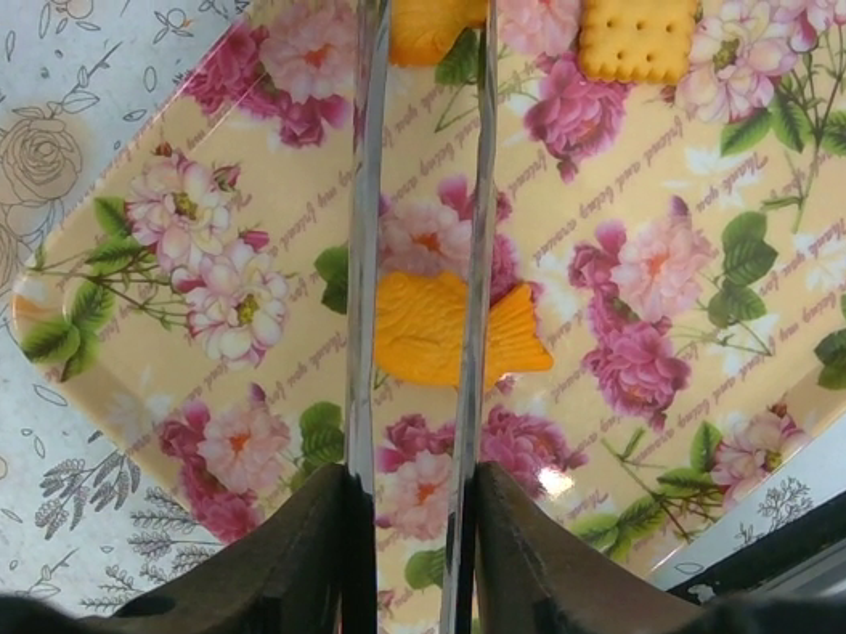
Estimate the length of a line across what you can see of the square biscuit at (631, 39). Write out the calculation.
Real span: about 3.2 cm
Endpoints: (581, 37), (690, 43)
Apparent span = sqrt((690 - 581)^2 + (43 - 37)^2) = 109 px
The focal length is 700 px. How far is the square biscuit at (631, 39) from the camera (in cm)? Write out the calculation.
Distance = focal length * real span / apparent span = 700 * 3.2 / 109 = 20.6 cm
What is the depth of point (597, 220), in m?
0.22
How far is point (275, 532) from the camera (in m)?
0.10
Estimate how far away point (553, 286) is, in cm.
22.3
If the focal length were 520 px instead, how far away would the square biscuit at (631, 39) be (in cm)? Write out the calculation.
Distance = focal length * real span / apparent span = 520 * 3.2 / 109 = 15.3 cm
